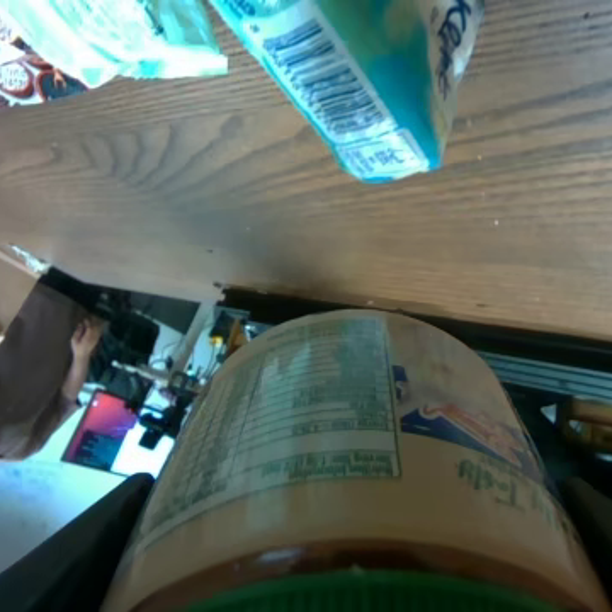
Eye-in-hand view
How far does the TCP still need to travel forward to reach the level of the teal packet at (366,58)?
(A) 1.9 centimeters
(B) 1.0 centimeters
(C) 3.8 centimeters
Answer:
C
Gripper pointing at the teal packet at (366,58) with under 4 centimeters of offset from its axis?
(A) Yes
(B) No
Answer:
B
